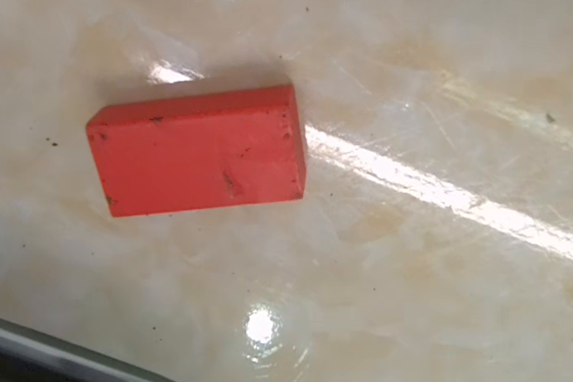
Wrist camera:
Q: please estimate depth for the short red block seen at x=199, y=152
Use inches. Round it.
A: The short red block seen at x=199, y=152 sits about 6 in away.
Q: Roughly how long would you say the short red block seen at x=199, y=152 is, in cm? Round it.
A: It's about 6 cm long.
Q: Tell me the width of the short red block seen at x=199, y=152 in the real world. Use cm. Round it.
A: Roughly 3 cm.
